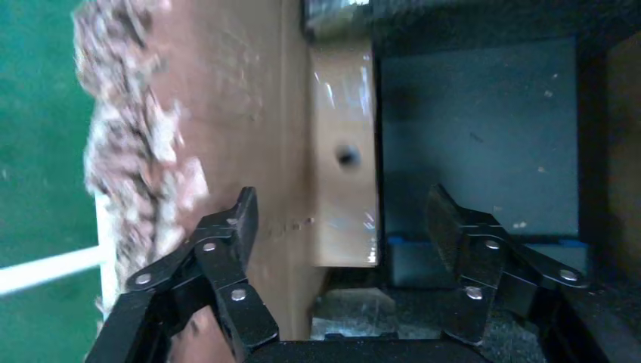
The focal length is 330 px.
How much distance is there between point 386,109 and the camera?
0.969 ft
